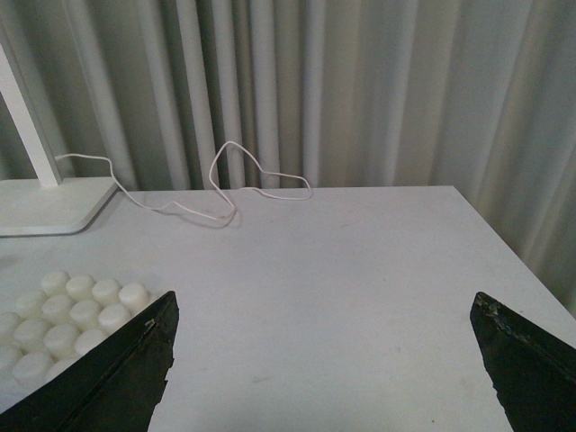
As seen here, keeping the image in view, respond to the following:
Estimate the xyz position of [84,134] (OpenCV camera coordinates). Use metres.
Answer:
(-0.356, -0.150, 0.620)

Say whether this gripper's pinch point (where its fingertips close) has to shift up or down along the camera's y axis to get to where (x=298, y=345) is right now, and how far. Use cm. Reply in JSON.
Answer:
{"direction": "down", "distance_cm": 9.4}

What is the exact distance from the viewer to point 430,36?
1.750 feet

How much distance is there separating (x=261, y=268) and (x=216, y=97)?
0.304 meters

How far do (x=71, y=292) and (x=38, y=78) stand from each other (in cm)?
38.7

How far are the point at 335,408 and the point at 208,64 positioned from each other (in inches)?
19.70

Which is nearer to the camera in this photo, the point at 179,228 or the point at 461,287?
the point at 461,287

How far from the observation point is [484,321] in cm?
9.4

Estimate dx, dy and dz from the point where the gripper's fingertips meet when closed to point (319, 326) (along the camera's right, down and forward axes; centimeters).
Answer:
(2.3, 8.2, 25.2)

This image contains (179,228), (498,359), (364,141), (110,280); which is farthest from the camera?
(364,141)

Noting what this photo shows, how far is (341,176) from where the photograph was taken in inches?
25.93

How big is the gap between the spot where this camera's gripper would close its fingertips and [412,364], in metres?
0.258

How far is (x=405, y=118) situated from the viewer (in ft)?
1.927

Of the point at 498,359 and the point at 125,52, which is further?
the point at 125,52

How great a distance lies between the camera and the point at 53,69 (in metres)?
0.564

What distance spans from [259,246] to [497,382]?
0.394 meters

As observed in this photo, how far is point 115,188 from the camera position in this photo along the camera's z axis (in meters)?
0.604

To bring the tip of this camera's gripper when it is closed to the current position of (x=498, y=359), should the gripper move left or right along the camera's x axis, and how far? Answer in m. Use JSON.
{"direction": "right", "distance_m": 0.044}

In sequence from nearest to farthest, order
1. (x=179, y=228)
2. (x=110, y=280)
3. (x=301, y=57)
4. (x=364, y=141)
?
(x=110, y=280) → (x=179, y=228) → (x=301, y=57) → (x=364, y=141)

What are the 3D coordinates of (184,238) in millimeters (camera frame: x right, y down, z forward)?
(-142, 24, 489)

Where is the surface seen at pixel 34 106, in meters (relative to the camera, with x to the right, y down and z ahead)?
(-0.394, -0.177, 0.551)

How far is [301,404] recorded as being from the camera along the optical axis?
285mm

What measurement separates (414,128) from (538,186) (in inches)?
9.47

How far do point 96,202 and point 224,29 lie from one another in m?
0.319

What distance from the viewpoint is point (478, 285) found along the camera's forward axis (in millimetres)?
399

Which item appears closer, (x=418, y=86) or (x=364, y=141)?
(x=418, y=86)

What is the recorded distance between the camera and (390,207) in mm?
556
